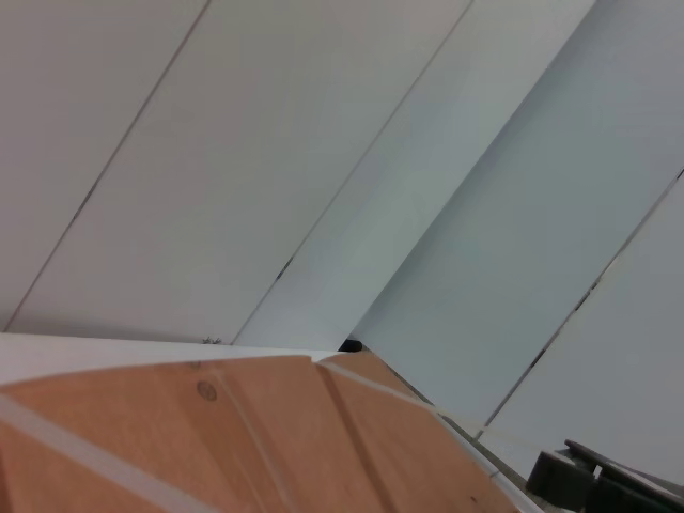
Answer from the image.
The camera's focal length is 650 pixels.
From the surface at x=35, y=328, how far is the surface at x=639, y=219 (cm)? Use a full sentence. The estimated distance from the surface at x=639, y=219 to the surface at x=35, y=328 is 99.5 centimetres.
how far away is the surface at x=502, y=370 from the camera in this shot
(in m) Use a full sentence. The z-distance from the camera to the surface at x=502, y=370 is 1.264 metres.
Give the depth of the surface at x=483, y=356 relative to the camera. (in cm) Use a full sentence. The surface at x=483, y=356 sits 128.3 centimetres from the camera.
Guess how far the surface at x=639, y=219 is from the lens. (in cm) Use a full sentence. The distance between the lens and the surface at x=639, y=219 is 117.6 centimetres.
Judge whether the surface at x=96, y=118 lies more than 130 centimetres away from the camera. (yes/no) no
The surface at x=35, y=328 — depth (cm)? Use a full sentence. The surface at x=35, y=328 lies at roughly 78.1 centimetres from the camera.
